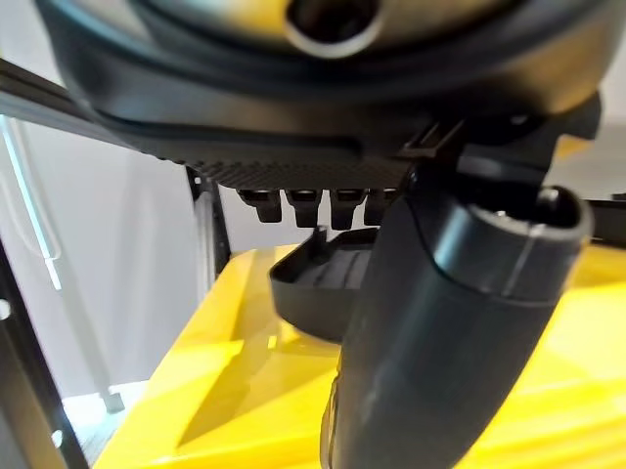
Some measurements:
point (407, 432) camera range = 6.8 cm
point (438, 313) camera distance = 5.5 cm
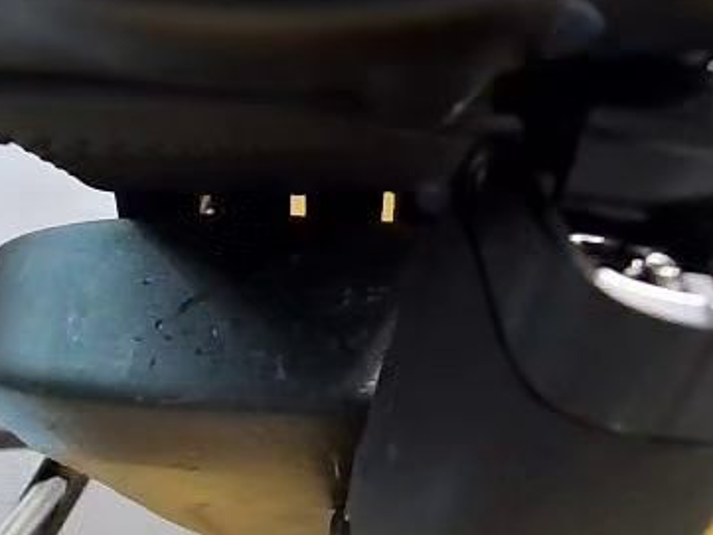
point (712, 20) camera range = 5.6 cm
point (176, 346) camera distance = 8.5 cm
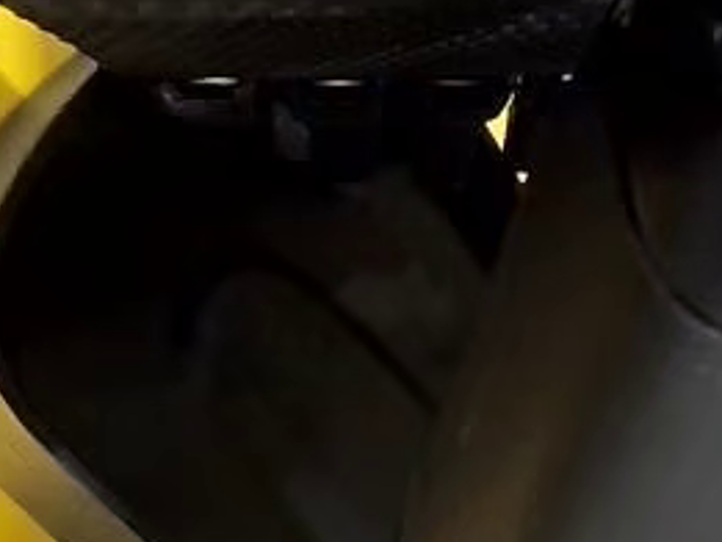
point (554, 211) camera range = 6.7 cm
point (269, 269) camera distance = 14.5 cm
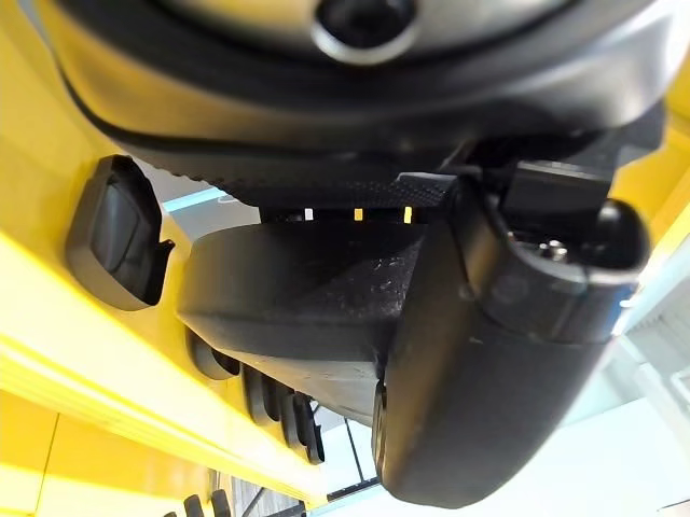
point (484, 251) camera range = 6.0 cm
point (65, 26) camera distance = 4.5 cm
